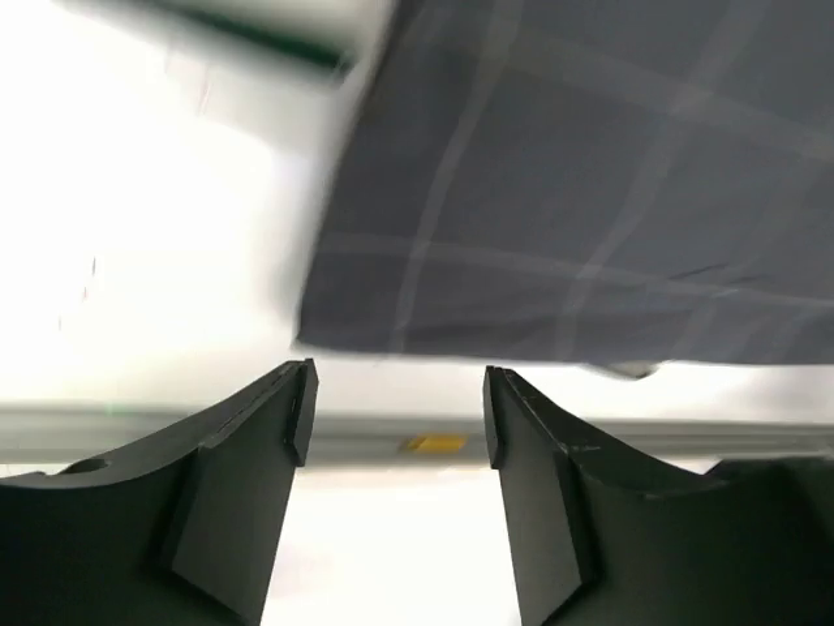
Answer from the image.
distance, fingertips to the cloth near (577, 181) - 131 mm.
